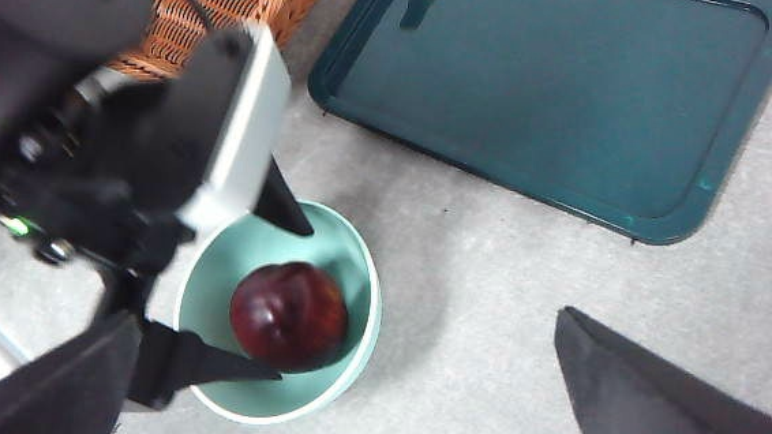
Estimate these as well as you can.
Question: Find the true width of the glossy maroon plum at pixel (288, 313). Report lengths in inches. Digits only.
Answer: 2.5

